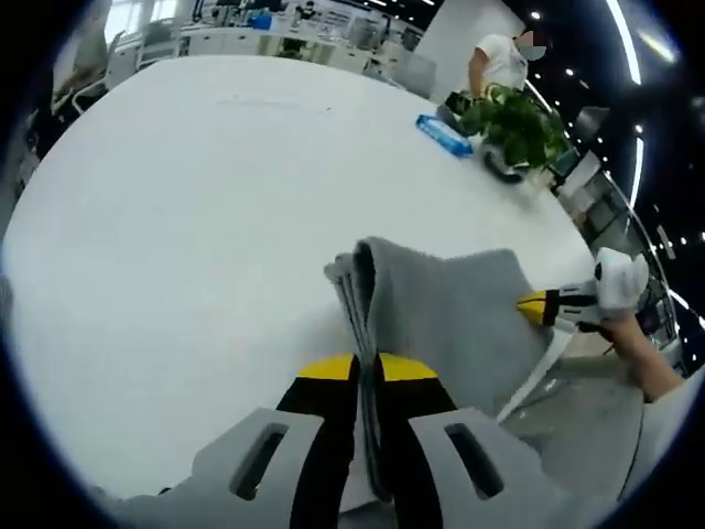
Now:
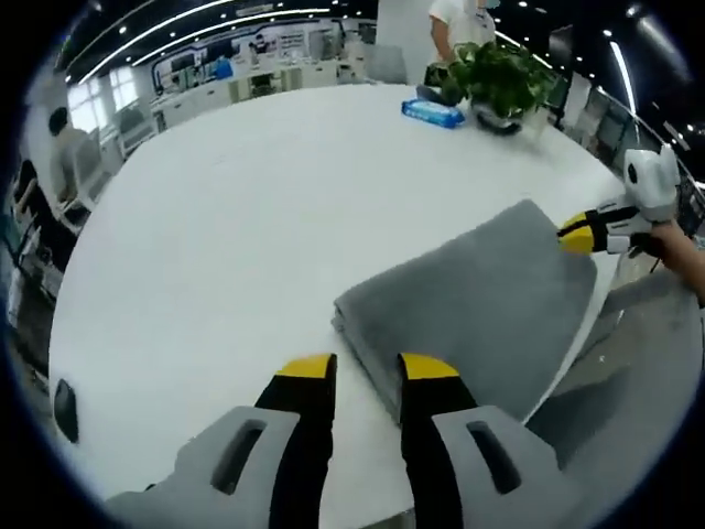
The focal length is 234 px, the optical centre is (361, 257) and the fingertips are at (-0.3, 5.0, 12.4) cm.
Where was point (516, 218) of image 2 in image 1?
[494, 264]
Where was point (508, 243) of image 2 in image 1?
[481, 284]
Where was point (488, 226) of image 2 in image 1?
[467, 262]
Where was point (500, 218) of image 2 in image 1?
[480, 258]
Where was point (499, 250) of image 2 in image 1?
[471, 289]
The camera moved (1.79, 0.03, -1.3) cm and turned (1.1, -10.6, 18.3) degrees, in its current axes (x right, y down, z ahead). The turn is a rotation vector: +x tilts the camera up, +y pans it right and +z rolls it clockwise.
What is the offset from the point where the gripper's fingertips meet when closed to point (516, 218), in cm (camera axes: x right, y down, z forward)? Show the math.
Match in image 1: (494, 264)
Lens distortion: too large to triangulate
Depth by eye ≈ 26.0 cm
Right of the camera ≈ 20.7 cm
Down from the camera ≈ -5.2 cm
Offset = (right, down, depth) − fingertips = (20.7, -5.2, 26.0) − (-0.3, 5.0, 12.4) = (21.0, -10.2, 13.6) cm
Between the fingers? no
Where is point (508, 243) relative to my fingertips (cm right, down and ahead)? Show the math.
Match in image 1: (481, 284)
Lens distortion: too large to triangulate
Depth by eye ≈ 22.9 cm
Right of the camera ≈ 16.8 cm
Down from the camera ≈ -1.6 cm
Offset = (right, down, depth) − fingertips = (16.8, -1.6, 22.9) − (-0.3, 5.0, 12.4) = (17.1, -6.6, 10.5) cm
Between the fingers? no
